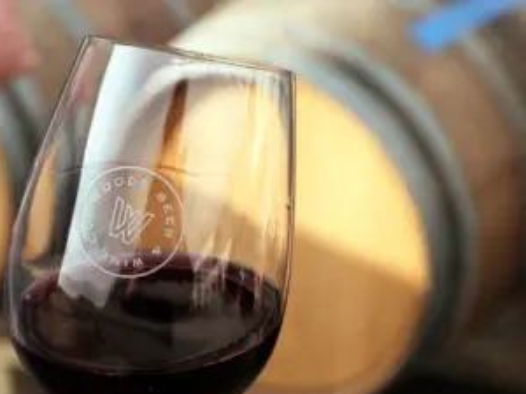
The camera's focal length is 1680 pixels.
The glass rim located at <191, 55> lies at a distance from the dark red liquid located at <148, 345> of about 90 mm.
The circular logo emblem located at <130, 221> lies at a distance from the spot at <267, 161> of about 47 mm.
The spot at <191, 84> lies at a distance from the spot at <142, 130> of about 21 mm.
